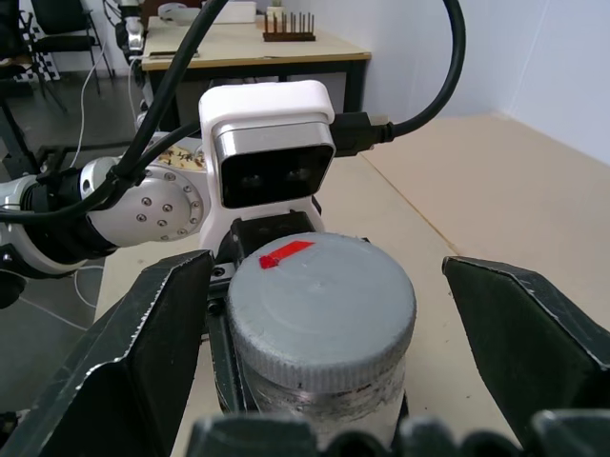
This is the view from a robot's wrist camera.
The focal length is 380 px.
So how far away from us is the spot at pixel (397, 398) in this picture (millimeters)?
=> about 98 mm
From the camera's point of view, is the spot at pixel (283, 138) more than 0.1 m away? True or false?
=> true
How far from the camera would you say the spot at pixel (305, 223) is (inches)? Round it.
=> about 6 in
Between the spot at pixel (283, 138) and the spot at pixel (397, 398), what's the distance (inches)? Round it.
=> about 3 in
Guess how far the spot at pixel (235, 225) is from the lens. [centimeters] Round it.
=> about 16 cm
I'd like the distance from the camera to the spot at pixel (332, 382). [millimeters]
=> about 78 mm
